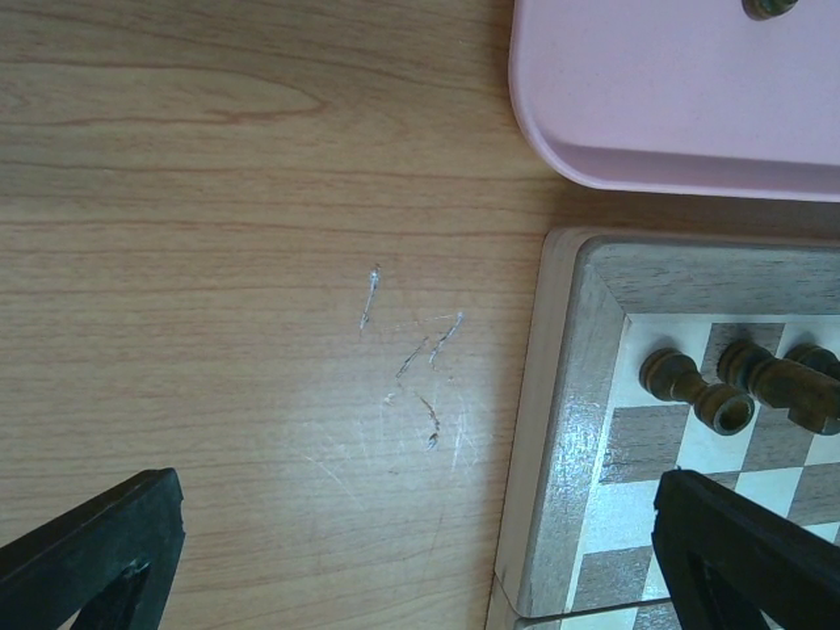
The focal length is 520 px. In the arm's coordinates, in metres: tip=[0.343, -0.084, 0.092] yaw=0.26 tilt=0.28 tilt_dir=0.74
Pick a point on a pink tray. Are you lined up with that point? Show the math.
Pink tray: pixel (643, 95)
Going straight down, the gripper lands at: (359, 350)
Offset right in the image ≈ 0.093 m
Offset up in the image ≈ 0.080 m
Image right, in the arm's axes = (cos(yaw), sin(yaw)) = (cos(0.26), sin(0.26)) = (0.966, 0.257)
Image up, in the arm's axes = (-sin(yaw), cos(yaw)) = (-0.257, 0.966)
Move = offset right · image right + offset up · image up = 0.093 · (0.966, 0.257) + 0.080 · (-0.257, 0.966) = (0.069, 0.101) m
Goal = tip + move = (0.343, -0.084) + (0.069, 0.101) = (0.412, 0.017) m
Length of the move = √(0.069² + 0.101²) = 0.122 m
Lined up (within 0.02 m)? 0.122 ≥ 0.02, so no
